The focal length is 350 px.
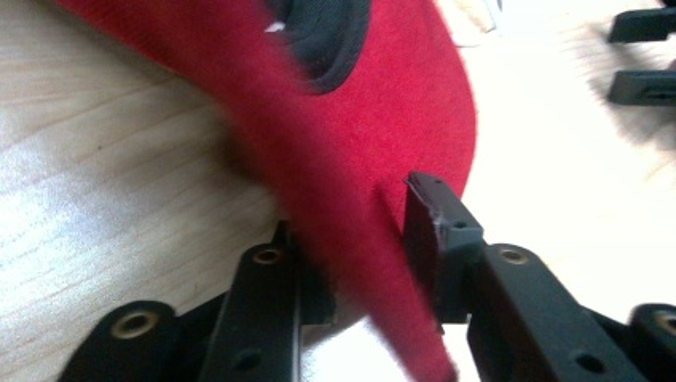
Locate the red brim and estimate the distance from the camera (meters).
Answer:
(375,120), 0.142 meters

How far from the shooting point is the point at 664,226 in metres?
0.216

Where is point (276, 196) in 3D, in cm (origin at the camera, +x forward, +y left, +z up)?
(12.0, 2.1, -0.2)

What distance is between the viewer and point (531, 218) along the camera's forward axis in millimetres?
169

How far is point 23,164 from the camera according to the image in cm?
9.4

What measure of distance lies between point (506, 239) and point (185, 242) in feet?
0.437

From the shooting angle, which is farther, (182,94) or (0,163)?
(182,94)

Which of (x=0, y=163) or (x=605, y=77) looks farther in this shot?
(x=605, y=77)

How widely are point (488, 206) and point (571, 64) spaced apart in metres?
0.167

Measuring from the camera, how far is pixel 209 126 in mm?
120

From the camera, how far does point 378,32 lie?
0.537ft

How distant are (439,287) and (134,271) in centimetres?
8.1

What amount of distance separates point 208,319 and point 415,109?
129 millimetres

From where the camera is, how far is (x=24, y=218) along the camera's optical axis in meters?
0.090

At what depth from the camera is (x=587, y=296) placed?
0.539 feet

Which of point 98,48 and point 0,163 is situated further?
point 98,48

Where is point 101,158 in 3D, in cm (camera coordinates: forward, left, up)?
(10.2, 7.1, 1.0)

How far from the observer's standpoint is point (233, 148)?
0.120 m
